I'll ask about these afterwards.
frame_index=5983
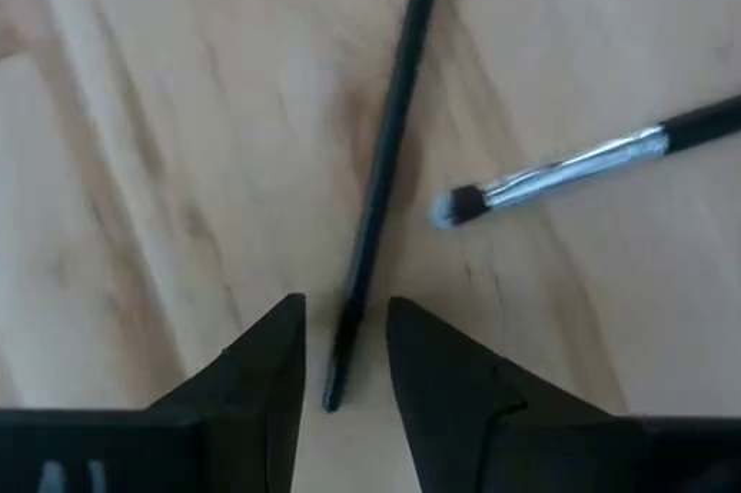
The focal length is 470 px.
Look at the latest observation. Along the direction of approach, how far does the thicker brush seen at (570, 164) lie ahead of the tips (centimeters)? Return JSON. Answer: {"value_cm": 0.9}
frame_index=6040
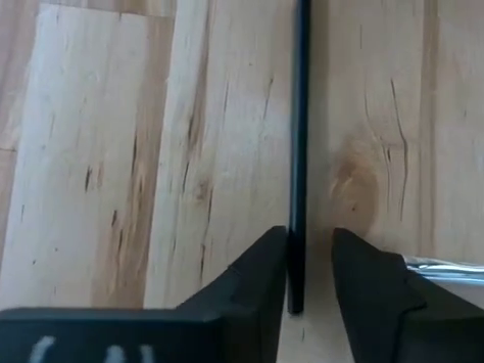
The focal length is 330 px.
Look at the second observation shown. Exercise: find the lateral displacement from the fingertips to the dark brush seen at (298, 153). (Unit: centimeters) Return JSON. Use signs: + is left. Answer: {"left_cm": 0.5}
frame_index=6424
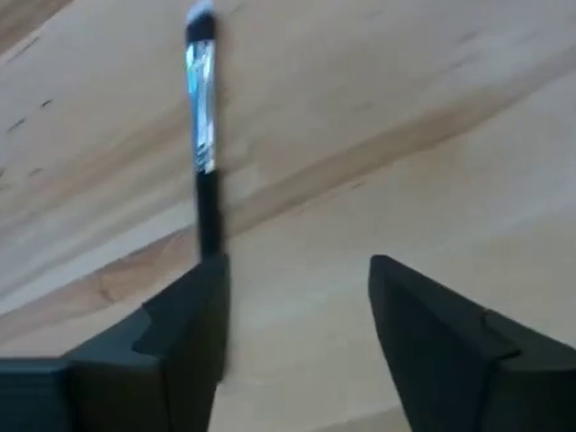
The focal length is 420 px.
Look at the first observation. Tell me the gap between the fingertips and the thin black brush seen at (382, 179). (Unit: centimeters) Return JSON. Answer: {"value_cm": 3.4}
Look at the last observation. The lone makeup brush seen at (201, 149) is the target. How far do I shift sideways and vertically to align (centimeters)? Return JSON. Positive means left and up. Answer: {"left_cm": 3.4, "up_cm": 2.3}
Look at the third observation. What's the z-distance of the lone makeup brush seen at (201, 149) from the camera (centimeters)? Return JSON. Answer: {"value_cm": 14.8}
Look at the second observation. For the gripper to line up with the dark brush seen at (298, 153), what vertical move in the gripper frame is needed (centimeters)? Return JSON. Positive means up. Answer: {"up_cm": 2.8}
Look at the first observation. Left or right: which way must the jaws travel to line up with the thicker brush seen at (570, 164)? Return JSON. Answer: {"value": "right"}
